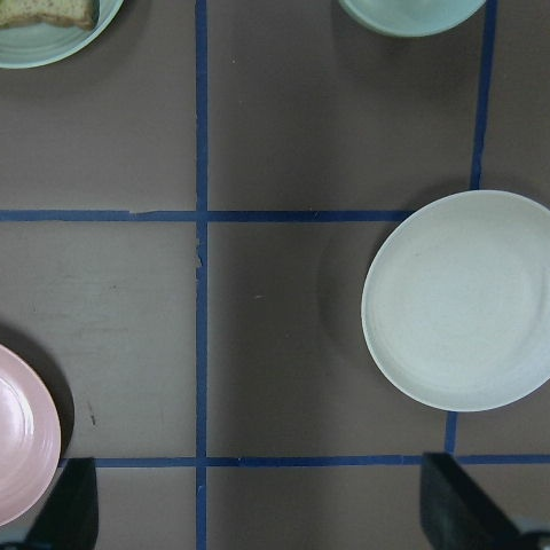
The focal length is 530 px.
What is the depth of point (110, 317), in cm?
49.0
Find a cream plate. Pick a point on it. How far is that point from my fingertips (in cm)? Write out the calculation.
Where the fingertips would meet: at (255, 467), depth: about 16.0 cm
Cream plate: at (469, 303), depth: about 48.7 cm
Forward = object depth - fingertip depth = 48.7 - 16.0 = 32.7 cm
Right of the fingertips: about 22.2 cm
Down from the fingertips: about -3.4 cm
Total distance = sqrt(forward^2 + right^2 + down^2) = sqrt(32.7^2 + 22.2^2 + (-3.4)^2) = 39.7 cm
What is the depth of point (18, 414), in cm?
50.3
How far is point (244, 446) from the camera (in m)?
0.516
